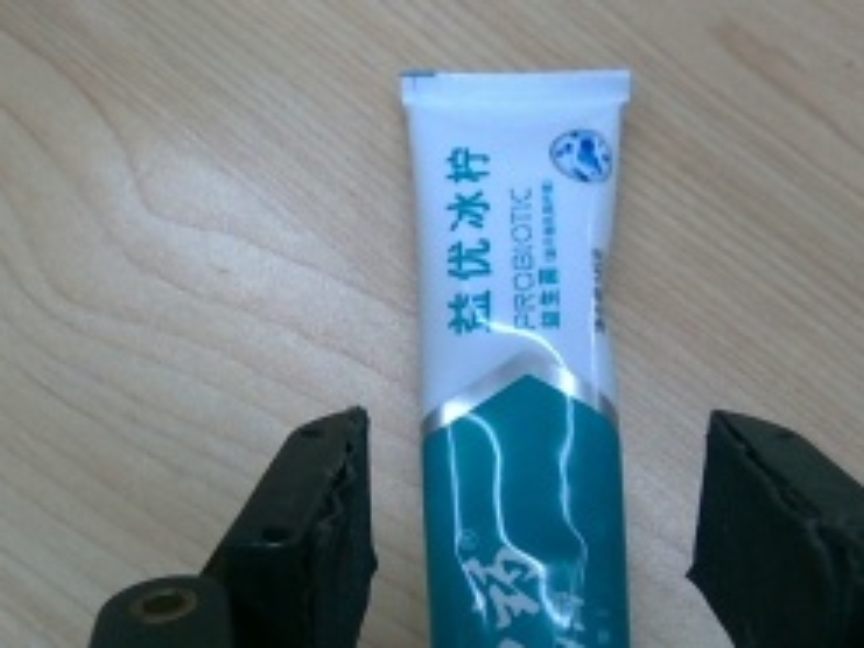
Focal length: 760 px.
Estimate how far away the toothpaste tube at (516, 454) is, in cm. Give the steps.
Real size ≈ 3.4 cm
Opposite edges: (423, 455), (619, 454)
Size in pixels = √((619 − 423)² + (455 − 454)²) = 196 px
Depth = focal length × real size ÷ size in pixels = 760 × 3.4 ÷ 196 = 13.2 cm
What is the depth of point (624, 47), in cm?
16.4
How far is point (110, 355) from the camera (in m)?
0.15
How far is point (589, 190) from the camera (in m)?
0.14
